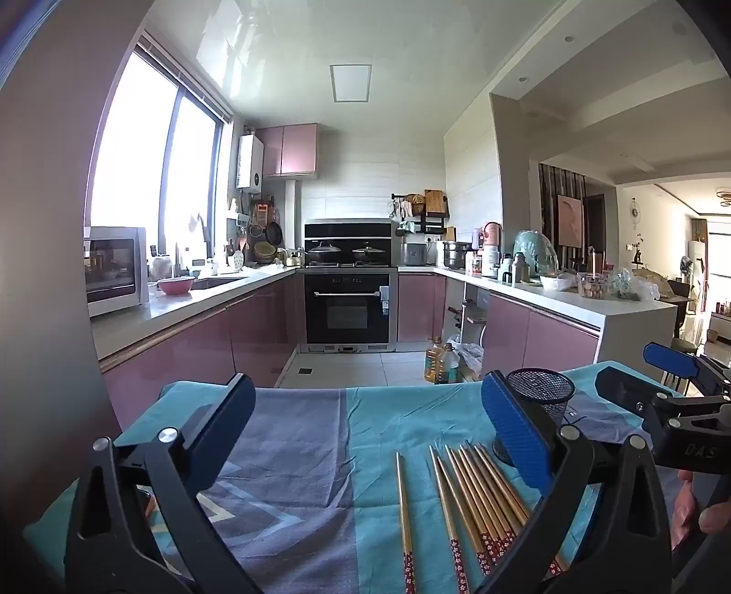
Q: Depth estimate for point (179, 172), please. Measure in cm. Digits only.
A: 152.0
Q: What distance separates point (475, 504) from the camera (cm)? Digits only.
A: 20.2
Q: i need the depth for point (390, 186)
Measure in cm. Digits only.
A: 287.6
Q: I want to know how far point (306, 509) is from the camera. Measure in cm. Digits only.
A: 20.5
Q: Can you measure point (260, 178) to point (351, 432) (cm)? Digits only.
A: 271.2
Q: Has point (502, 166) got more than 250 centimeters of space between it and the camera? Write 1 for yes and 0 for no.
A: 0
